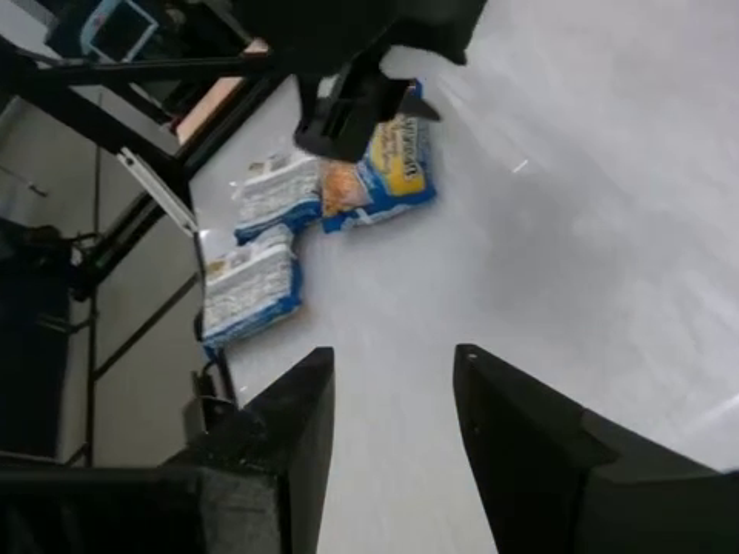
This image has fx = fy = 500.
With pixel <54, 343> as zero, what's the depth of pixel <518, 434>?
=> -252 centimetres.
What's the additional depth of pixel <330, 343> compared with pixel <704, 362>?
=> 16 centimetres.
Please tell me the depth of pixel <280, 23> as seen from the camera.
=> 19 centimetres.
